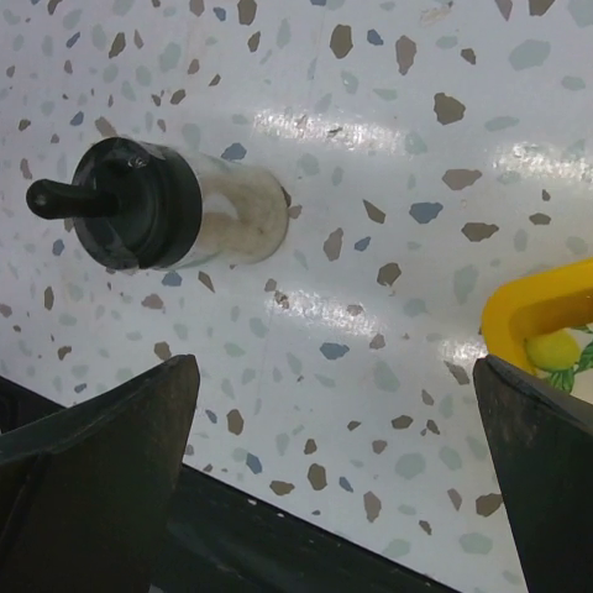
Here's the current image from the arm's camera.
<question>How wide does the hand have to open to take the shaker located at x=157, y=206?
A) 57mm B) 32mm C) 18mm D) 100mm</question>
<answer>A</answer>
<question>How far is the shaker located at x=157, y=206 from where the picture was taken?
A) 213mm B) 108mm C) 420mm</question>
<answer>A</answer>
